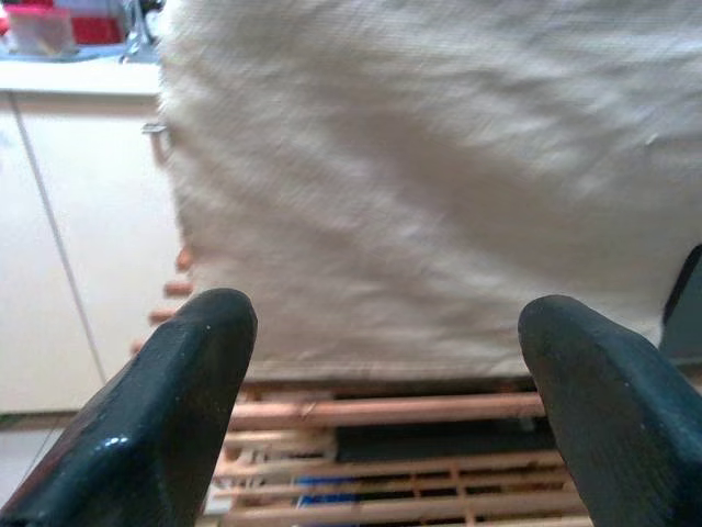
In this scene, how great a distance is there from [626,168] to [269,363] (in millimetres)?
240

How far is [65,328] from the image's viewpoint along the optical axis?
880 mm

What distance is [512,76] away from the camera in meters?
0.206

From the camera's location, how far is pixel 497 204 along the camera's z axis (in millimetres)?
241

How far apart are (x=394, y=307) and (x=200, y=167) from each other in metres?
0.138

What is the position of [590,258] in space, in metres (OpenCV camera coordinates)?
(0.138, -0.003, 0.263)

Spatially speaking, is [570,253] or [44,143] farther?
[44,143]

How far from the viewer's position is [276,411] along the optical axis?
31.1cm

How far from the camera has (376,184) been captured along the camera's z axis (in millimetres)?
235

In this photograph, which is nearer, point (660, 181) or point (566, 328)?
point (566, 328)

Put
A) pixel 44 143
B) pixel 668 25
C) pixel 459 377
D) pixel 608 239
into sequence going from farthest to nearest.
1. pixel 44 143
2. pixel 459 377
3. pixel 608 239
4. pixel 668 25

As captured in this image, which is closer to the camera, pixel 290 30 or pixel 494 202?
pixel 290 30

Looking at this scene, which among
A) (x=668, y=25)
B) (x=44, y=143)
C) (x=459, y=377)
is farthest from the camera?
(x=44, y=143)

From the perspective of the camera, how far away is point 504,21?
0.645 feet

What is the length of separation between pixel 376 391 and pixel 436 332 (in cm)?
6.8

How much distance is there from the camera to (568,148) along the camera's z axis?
0.222m

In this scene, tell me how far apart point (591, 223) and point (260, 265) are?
7.42 inches

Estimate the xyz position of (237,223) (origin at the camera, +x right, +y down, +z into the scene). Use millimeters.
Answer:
(-66, -22, 249)

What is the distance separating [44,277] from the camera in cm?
82.3

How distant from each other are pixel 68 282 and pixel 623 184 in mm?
905

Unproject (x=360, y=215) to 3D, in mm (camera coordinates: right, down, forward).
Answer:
(3, -26, 244)

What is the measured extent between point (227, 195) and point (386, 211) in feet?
0.283

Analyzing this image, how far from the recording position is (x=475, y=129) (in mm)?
218
